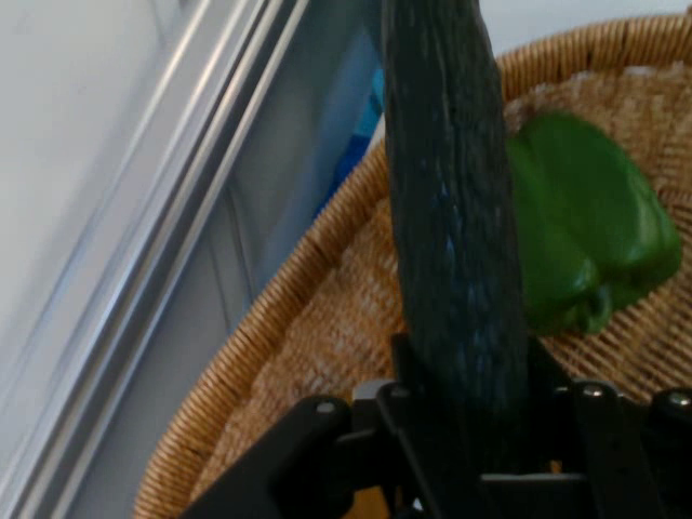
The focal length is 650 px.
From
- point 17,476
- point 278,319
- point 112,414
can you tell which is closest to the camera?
point 278,319

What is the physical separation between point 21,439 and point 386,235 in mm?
276

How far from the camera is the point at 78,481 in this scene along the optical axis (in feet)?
1.41

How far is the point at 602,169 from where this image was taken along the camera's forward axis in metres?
0.24

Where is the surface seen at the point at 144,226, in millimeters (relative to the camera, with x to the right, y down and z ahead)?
(-134, -21, 436)

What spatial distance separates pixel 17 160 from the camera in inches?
16.82

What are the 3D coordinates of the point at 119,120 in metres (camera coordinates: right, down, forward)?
(-0.164, -0.100, 0.477)

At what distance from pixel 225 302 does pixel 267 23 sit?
0.27m

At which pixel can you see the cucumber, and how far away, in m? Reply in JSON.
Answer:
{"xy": [453, 217], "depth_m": 0.142}

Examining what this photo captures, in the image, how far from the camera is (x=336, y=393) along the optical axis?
0.29 metres

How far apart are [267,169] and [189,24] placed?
0.539 ft

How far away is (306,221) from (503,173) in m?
0.60

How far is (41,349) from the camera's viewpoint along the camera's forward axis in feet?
1.39

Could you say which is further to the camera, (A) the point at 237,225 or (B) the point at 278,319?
(A) the point at 237,225

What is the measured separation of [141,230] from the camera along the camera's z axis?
43.6 centimetres

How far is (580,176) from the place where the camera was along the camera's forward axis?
246 mm

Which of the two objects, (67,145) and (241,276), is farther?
(241,276)

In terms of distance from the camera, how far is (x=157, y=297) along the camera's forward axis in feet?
1.48
